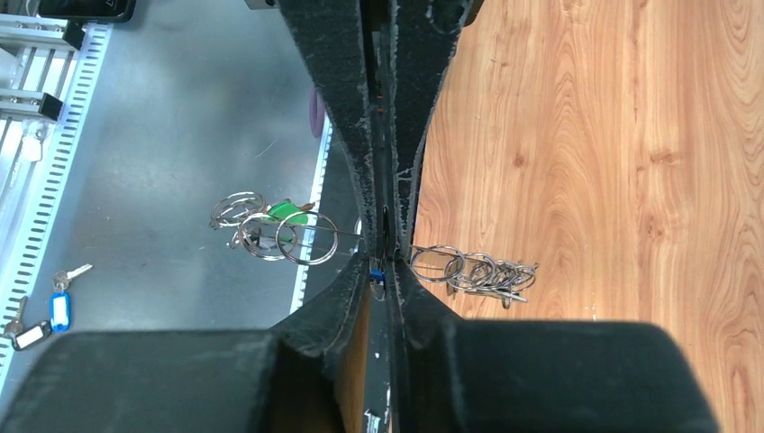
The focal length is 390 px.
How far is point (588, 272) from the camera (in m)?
0.436
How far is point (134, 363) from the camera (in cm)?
3.3
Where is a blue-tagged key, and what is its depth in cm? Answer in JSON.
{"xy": [62, 279], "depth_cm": 48.0}
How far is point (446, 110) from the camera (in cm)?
48.9
